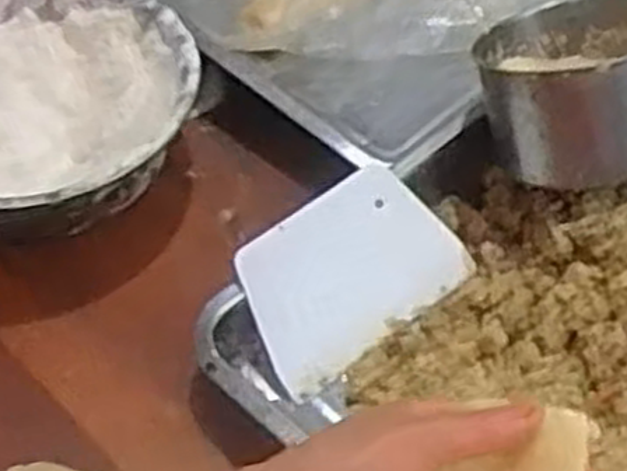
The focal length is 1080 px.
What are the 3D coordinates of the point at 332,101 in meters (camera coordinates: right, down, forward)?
(0.015, -0.103, 0.833)

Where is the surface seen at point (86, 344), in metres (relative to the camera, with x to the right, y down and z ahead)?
(-0.140, 0.067, 0.663)

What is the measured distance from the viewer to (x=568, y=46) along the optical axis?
743mm

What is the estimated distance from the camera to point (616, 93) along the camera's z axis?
62.7 centimetres

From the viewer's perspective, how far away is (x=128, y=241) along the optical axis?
2.340 feet

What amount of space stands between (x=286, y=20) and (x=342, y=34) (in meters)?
0.045

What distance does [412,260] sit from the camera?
68.7cm

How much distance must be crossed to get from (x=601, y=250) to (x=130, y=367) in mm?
291

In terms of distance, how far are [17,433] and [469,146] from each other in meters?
0.348

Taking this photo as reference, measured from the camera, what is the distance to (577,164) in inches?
25.84

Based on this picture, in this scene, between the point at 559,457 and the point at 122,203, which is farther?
the point at 122,203

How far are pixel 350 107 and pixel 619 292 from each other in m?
0.283

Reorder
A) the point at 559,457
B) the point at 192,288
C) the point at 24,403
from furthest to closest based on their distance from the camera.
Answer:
the point at 192,288 → the point at 24,403 → the point at 559,457

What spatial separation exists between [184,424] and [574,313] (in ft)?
0.785

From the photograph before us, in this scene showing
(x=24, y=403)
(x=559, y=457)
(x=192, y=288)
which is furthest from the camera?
(x=192, y=288)

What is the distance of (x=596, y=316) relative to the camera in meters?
0.635

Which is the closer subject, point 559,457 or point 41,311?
point 559,457

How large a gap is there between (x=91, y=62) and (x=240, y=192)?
0.505 ft

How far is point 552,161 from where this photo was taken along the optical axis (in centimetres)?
66.1

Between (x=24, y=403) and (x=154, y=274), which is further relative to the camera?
(x=154, y=274)

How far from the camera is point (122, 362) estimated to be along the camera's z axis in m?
0.654

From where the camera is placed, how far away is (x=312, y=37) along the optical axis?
0.817 m

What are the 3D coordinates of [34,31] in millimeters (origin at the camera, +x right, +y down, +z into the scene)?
(-203, -148, 785)
